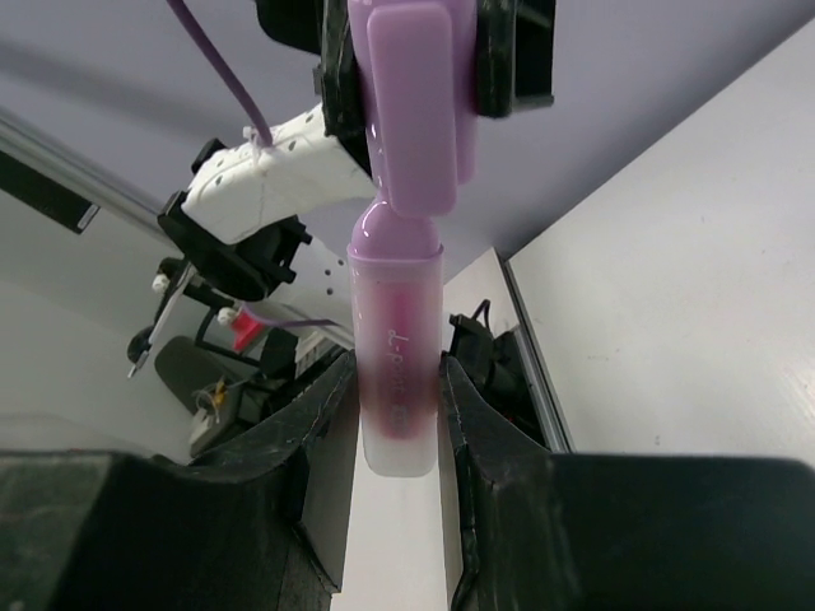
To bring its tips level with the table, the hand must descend 39 centimetres.
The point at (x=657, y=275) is 0 centimetres above the table.
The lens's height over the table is 47 centimetres.
